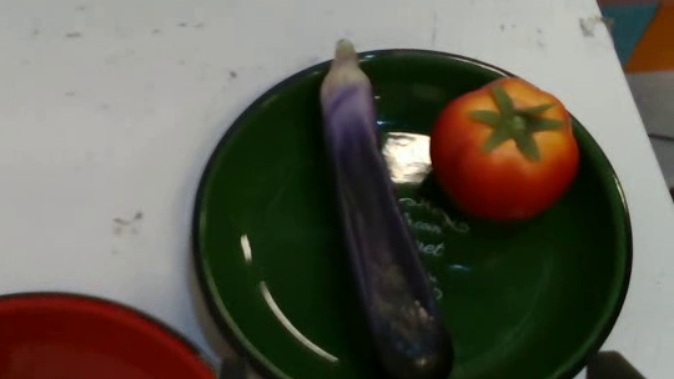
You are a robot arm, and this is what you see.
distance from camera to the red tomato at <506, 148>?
37.6 cm
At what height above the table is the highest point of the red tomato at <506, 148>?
6.2 cm
